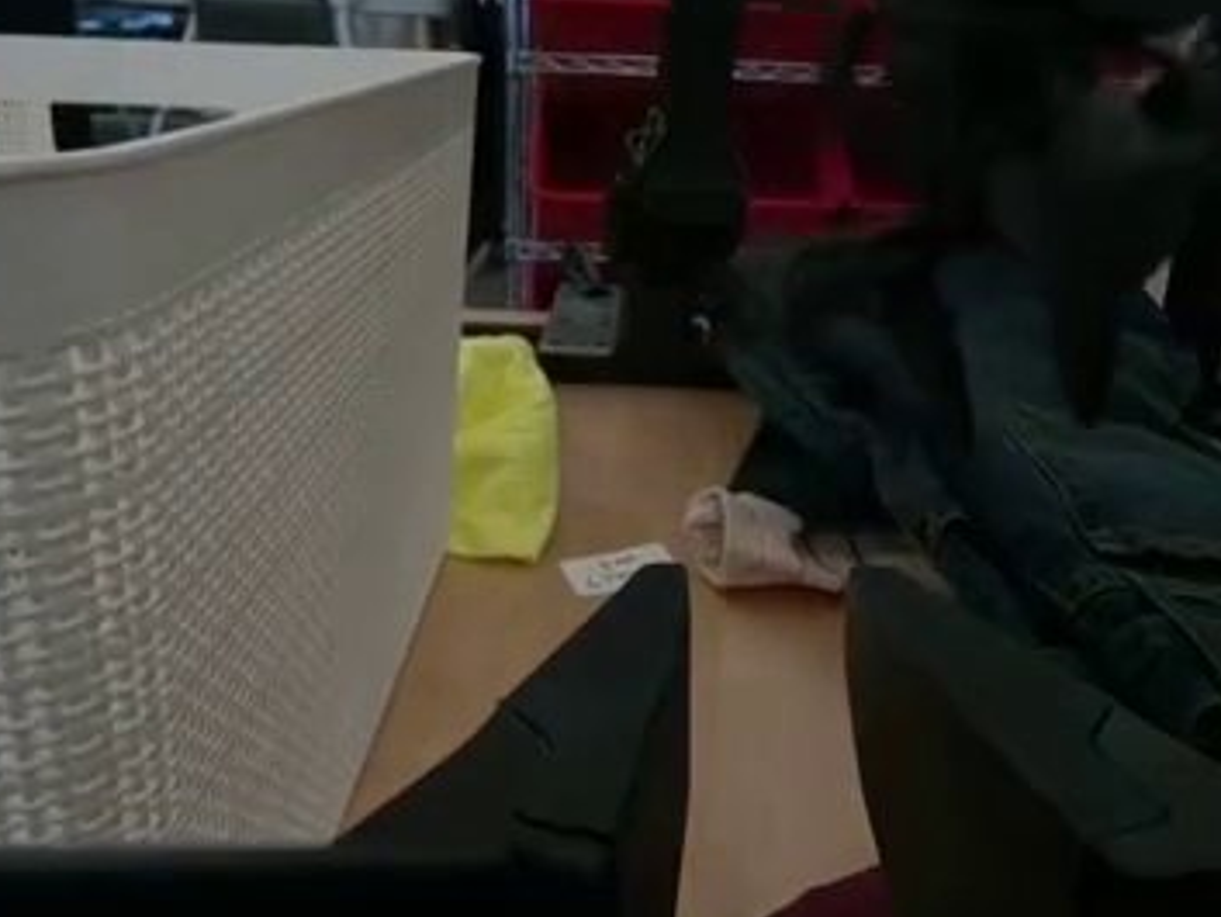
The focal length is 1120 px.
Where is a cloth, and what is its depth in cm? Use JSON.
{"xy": [506, 399], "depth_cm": 57.0}
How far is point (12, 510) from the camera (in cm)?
17.0
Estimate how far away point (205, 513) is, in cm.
21.0
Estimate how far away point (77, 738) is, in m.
0.189
